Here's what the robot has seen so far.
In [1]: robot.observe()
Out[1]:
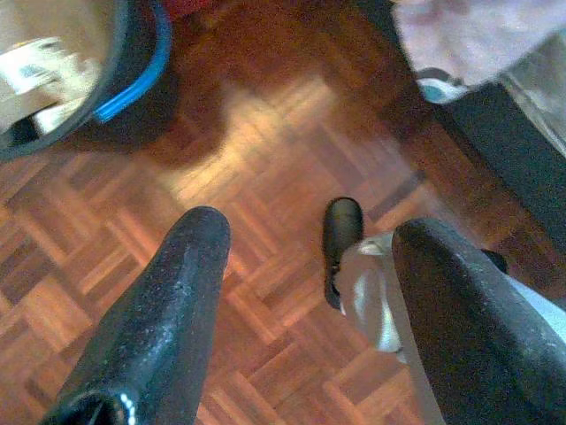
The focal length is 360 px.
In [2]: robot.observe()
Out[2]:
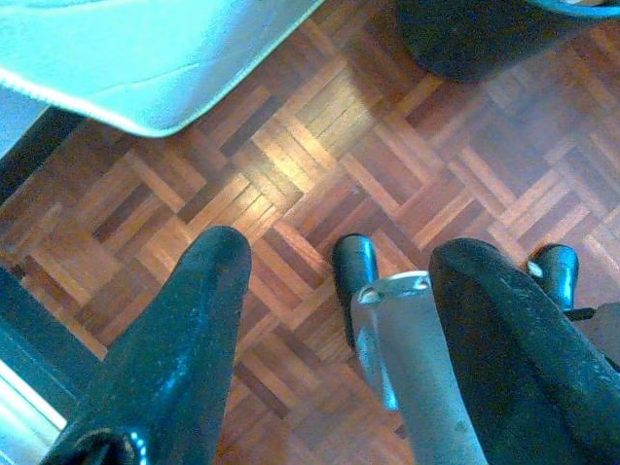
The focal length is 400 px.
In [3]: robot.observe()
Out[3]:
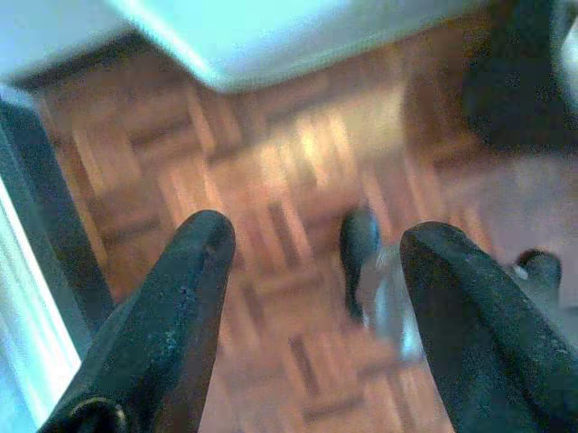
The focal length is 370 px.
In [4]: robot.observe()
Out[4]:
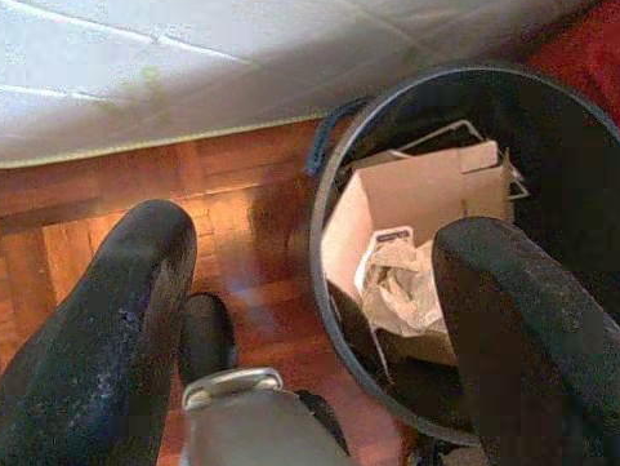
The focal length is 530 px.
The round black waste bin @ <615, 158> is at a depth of 440 mm.
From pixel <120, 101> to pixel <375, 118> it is 216 mm.
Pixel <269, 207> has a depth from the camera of 660 mm.
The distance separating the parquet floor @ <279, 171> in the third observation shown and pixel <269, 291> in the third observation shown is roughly 225 mm.
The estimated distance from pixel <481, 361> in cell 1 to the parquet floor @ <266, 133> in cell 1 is 611 mm.
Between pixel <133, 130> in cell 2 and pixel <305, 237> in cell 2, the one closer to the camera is pixel <133, 130> in cell 2.
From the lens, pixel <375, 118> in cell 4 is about 410 mm away.
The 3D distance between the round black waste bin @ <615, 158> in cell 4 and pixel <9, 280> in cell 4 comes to 631 mm.
